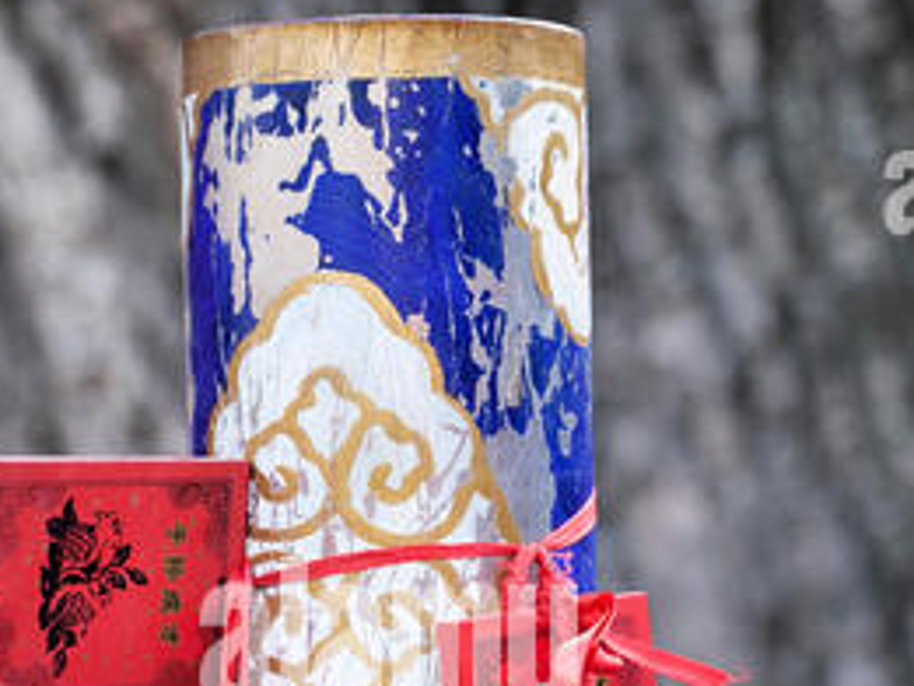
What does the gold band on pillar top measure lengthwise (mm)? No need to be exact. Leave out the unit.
127
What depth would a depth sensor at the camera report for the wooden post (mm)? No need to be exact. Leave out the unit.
1081
